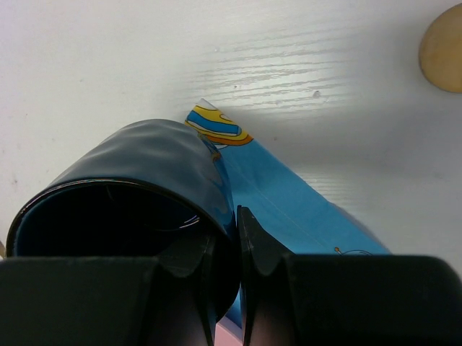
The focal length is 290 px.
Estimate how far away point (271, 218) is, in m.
0.211
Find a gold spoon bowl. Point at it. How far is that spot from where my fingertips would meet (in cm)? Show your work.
Where the fingertips would meet: pixel (228, 211), depth ≈ 14.9 cm
Gold spoon bowl: pixel (441, 51), depth ≈ 14.0 cm
Forward = object depth − fingertip depth = 14.0 − 14.9 = -0.9 cm
Right of the fingertips ≈ 10.6 cm
Down from the fingertips ≈ -8.1 cm
Total distance = √(forward² + right² + down²) = √((-0.9)² + 10.6² + (-8.1)²) = 13.4 cm
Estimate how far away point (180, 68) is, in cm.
20.4
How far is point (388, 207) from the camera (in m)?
0.179
